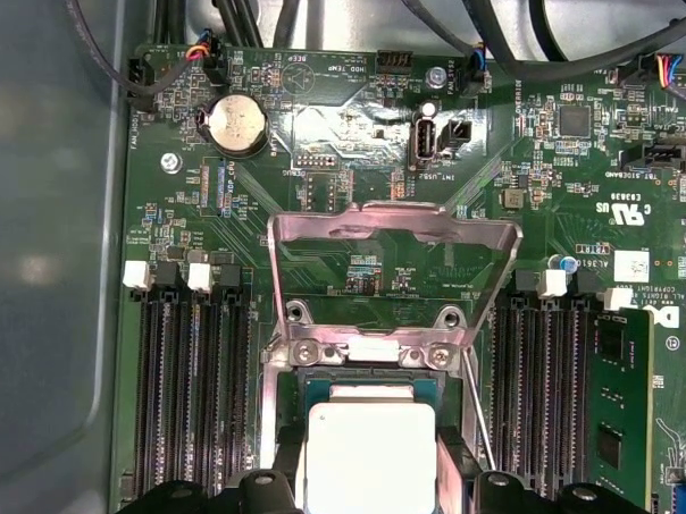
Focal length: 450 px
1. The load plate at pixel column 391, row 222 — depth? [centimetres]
16.0 centimetres
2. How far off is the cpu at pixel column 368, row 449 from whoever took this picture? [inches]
5.8 inches
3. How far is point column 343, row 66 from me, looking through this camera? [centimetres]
16.4 centimetres
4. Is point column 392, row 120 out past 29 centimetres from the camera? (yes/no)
no
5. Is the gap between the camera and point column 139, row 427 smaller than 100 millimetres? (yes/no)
no
